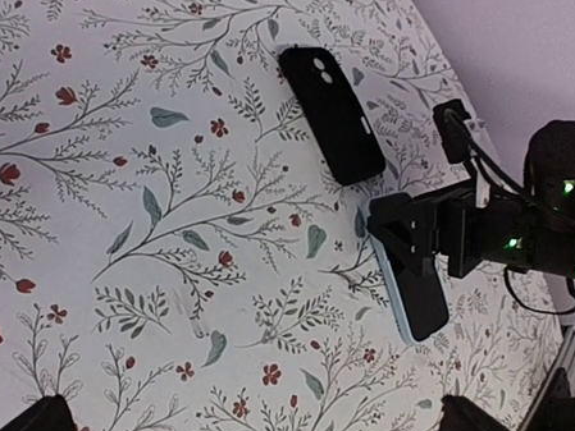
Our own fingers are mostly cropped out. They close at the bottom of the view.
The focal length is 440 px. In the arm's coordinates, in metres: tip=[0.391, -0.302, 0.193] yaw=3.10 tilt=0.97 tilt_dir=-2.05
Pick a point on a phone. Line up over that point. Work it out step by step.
Phone: at (325, 96)
Going straight down, the gripper lands at: (95, 391)
Offset right in the picture ~ 0.193 m
Offset up in the picture ~ 0.283 m
Picture right, in the arm's axes = (cos(yaw), sin(yaw)) = (cos(3.10), sin(3.10)) = (-0.999, 0.042)
Picture up, in the arm's axes = (-sin(yaw), cos(yaw)) = (-0.042, -0.999)
Move = offset right * picture right + offset up * picture up = 0.193 * (-0.999, 0.042) + 0.283 * (-0.042, -0.999) = (-0.205, -0.275) m
Goal = tip + move = (0.391, -0.302) + (-0.205, -0.275) = (0.186, -0.577) m
Length of the move = sqrt((-0.205)**2 + (-0.275)**2) = 0.343 m
Already lined up (within 0.02 m)? 0.343 >= 0.02, so no
